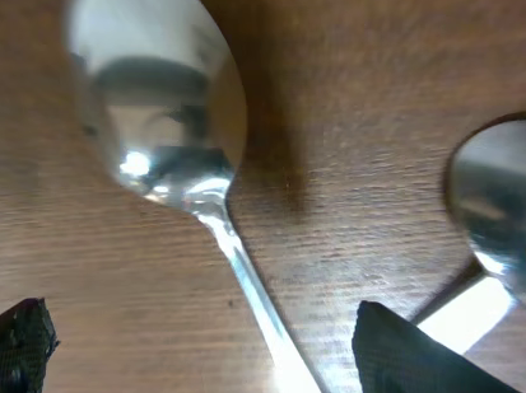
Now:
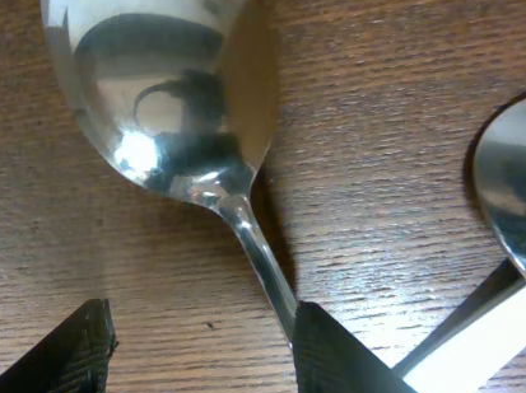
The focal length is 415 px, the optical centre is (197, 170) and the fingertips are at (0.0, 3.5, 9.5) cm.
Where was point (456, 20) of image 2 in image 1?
[439, 63]
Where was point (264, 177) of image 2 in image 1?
[282, 182]
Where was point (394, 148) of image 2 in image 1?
[386, 162]
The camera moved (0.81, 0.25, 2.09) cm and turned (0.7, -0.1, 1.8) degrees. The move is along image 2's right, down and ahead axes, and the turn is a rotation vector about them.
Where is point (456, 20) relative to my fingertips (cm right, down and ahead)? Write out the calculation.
Match in image 1: (439, 63)
Lens distortion: small
Without the rotation = (439, 63) rotated by (-0.7, 0.1, -1.8) degrees = (436, 61)
Disparity in y = 61 - 20 = 41 px
Pixels from centre = 61 - 170 = -109 px
Depth = (focal length · move down - pixels from centre · move ahead) / disparity = (415 · 0.25 - (-109) · 2.09) / 41 = (103.75 - (-227.81)) / 41 = 331.56 / 41 = 8.1 cm
Right of the camera = (x - centre x) · depth / focal length = (456 - 197) · 8.1 / 415 = 5.1 cm
Down from the camera = (y - centre y) · depth / focal length = (20 - 170) · 8.1 / 415 = -2.9 cm
Offset = (right, down, depth) - fingertips = (5.1, -2.9, 8.1) - (0.0, 3.5, 9.5) = (5.1, -6.4, -1.4) cm
Would the fingertips close on that exact spot? no
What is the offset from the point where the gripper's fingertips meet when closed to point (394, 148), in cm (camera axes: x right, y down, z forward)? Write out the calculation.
Match in image 1: (386, 162)
Lens distortion: small
Without the rotation = (386, 162) rotated by (-0.7, 0.1, -1.8) degrees = (387, 161)
Disparity in y = 161 - 148 = 13 px
Pixels from centre = 161 - 170 = -9 px
Depth = (focal length · move down - pixels from centre · move ahead) / disparity = (415 · 0.25 - (-9) · 2.09) / 13 = (103.75 - (-18.81)) / 13 = 122.56 / 13 = 9.4 cm
Right of the camera = (x - centre x) · depth / focal length = (394 - 197) · 9.4 / 415 = 4.5 cm
Down from the camera = (y - centre y) · depth / focal length = (148 - 170) · 9.4 / 415 = -0.5 cm
Offset = (right, down, depth) - fingertips = (4.5, -0.5, 9.4) - (0.0, 3.5, 9.5) = (4.5, -4.0, -0.1) cm
Would the fingertips close on that exact spot? no
